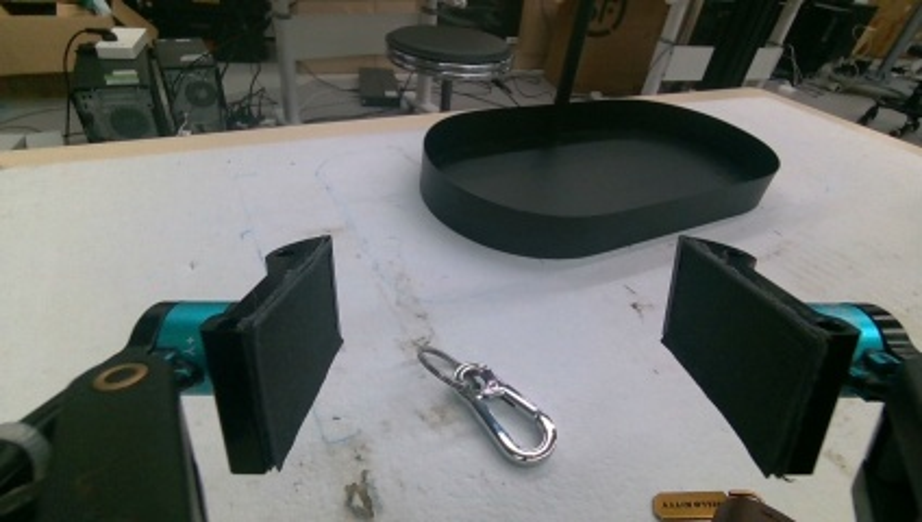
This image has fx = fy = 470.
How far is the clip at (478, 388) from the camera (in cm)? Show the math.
Real size ≈ 6.3 cm
Opposite edges: (440, 350), (546, 456)
Apparent size = √((546 - 440)² + (456 - 350)²) = 150 px
Depth = focal length × real size / apparent size = 470 × 6.3 / 150 = 19.7 cm
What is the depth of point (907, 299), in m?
0.286
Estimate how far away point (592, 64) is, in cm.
253.3
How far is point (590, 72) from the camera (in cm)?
256.3
